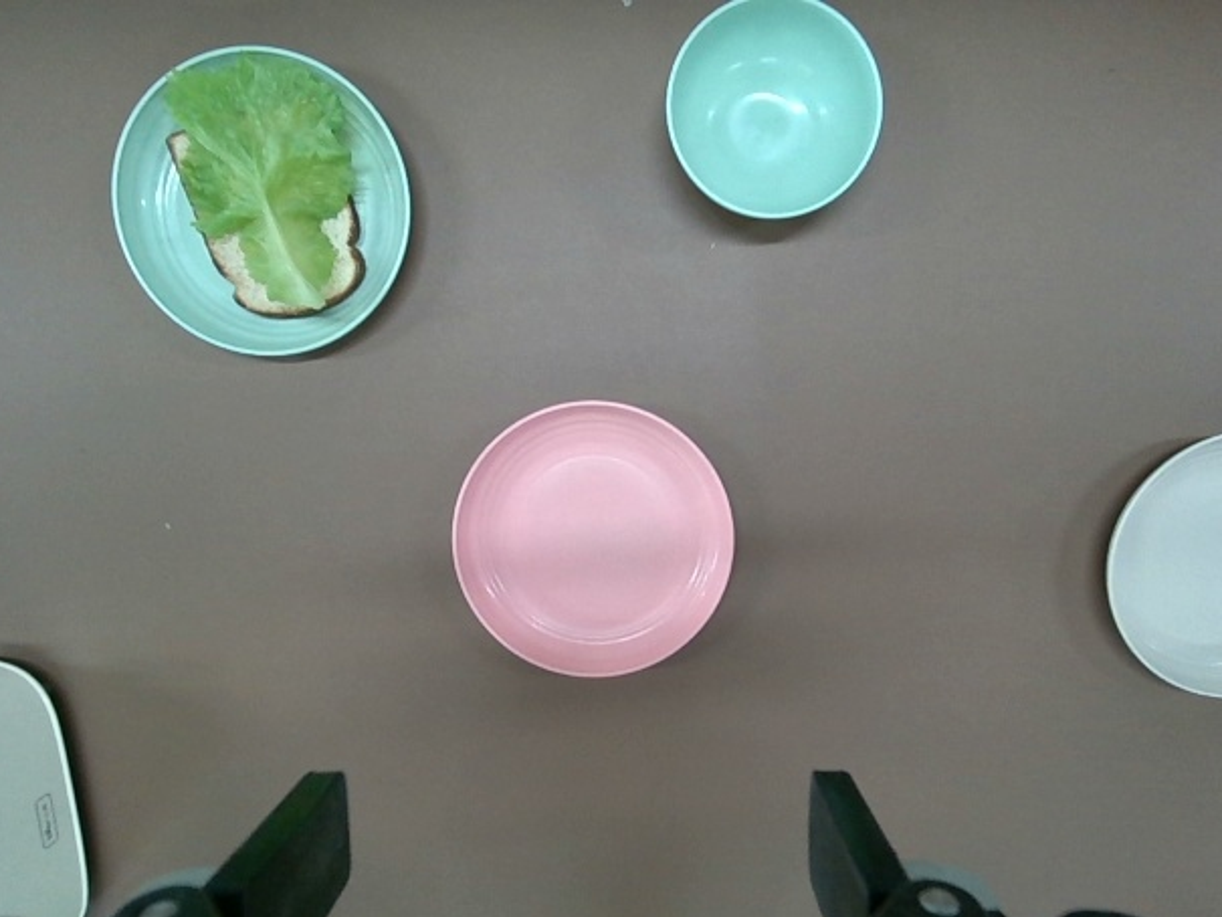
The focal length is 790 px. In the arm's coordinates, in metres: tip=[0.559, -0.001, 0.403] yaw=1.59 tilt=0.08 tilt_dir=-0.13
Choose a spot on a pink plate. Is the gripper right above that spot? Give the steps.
Pink plate: at (594, 514)
Going straight down, the gripper lands at: (623, 485)
Offset right in the picture ≈ -0.021 m
Offset up in the picture ≈ -0.020 m
Picture right, in the arm's axes = (cos(yaw), sin(yaw)) = (cos(1.59), sin(1.59)) = (-0.019, 1.000)
Picture up, in the arm's axes = (-sin(yaw), cos(yaw)) = (-1.000, -0.019)
Move = offset right × picture right + offset up × picture up = -0.021 × (-0.019, 1.000) + (-0.020) × (-1.000, -0.019) = (0.020, -0.021) m
Goal = tip + move = (0.559, -0.001) + (0.020, -0.021) = (0.579, -0.022) m
Length of the move = √(0.020² + (-0.021)²) = 0.029 m
Lined up (within 0.02 m)? 0.029 ≥ 0.02, so no
